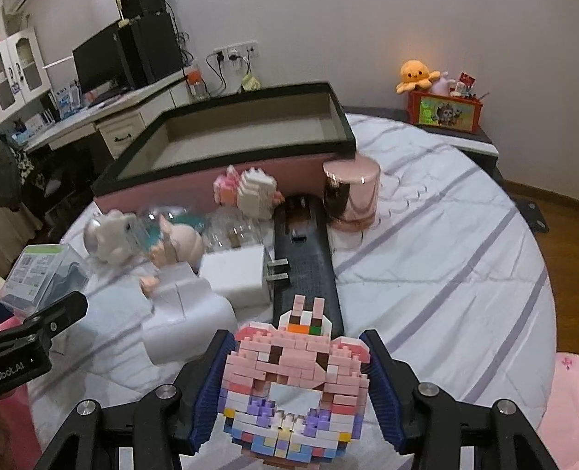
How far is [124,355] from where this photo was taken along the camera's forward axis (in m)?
0.17

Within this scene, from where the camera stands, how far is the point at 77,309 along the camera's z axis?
0.14 m

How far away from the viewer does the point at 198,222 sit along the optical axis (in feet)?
0.86

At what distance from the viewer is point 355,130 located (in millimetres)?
370

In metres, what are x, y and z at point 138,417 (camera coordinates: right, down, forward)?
(-0.041, 0.047, 0.056)

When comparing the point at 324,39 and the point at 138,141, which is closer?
the point at 138,141

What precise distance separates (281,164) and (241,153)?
0.04 m

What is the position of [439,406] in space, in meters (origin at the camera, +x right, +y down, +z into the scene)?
(0.042, 0.046, 0.060)

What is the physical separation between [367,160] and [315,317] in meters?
0.15

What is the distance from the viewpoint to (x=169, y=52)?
113.9 centimetres

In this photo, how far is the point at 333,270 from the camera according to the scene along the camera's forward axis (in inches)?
7.59

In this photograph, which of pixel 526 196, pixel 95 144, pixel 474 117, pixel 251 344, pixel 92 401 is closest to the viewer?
pixel 92 401

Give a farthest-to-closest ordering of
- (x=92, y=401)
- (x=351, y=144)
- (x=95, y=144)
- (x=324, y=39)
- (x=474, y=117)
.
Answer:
(x=95, y=144)
(x=324, y=39)
(x=474, y=117)
(x=351, y=144)
(x=92, y=401)

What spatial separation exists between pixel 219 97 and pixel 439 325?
1.409 feet

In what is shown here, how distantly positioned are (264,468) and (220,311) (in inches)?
3.56

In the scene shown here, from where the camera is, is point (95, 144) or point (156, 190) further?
point (95, 144)

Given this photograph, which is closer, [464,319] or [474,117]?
[464,319]

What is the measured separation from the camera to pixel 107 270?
0.777 feet

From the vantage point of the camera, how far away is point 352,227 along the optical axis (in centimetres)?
22.9

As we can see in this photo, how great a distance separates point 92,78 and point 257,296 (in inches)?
75.42

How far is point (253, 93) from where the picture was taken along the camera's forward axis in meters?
0.41

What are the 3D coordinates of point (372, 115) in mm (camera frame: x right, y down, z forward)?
(371, -555, 1185)

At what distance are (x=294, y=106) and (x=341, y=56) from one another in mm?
1014
